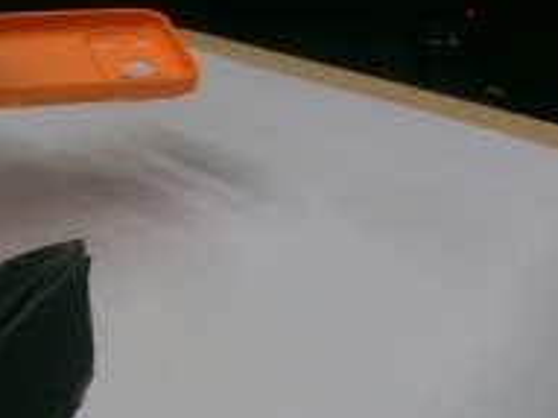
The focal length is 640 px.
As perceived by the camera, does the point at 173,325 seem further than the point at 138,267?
No

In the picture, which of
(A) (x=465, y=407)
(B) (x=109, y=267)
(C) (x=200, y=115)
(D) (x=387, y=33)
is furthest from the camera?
(D) (x=387, y=33)

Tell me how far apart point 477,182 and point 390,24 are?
1.258m

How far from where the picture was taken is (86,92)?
304mm

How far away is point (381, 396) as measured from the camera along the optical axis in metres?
0.238

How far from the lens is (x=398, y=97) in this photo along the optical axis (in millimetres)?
568

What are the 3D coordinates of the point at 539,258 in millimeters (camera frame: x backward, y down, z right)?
(-321, 25, 133)

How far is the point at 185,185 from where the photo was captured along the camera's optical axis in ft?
1.247

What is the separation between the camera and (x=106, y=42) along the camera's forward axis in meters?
0.346

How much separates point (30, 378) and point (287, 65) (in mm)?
581

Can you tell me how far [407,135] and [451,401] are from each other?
25.1cm

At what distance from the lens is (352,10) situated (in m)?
1.566

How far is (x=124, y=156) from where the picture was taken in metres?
0.415

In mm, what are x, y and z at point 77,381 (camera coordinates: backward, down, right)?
(-85, 23, -27)

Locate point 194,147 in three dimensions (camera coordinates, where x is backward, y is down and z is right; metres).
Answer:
(-0.429, -0.041, -0.057)

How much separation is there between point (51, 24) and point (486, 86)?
1.961 metres

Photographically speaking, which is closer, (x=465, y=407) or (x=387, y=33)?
(x=465, y=407)

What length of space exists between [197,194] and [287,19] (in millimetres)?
1324

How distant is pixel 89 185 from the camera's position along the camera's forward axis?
381 millimetres

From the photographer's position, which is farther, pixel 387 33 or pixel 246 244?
pixel 387 33

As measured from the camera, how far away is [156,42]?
35.5cm

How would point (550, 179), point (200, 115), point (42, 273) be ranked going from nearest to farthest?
point (42, 273) → point (550, 179) → point (200, 115)
